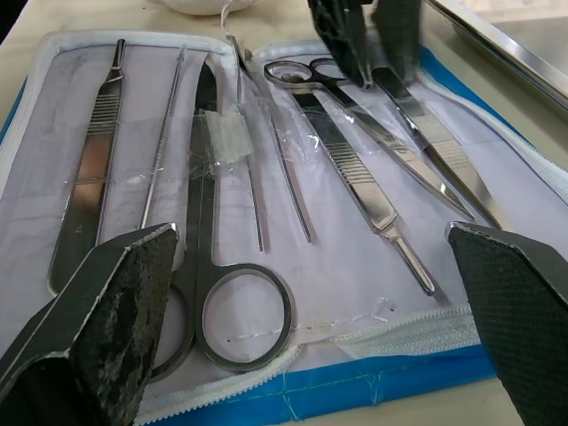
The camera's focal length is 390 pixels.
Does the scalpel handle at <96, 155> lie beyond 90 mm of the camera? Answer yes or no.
Yes.

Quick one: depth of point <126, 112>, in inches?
5.8 in.

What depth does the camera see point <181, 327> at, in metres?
0.093 m.

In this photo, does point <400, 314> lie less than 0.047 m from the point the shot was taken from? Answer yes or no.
No.

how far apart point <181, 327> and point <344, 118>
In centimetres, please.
10.0 cm.

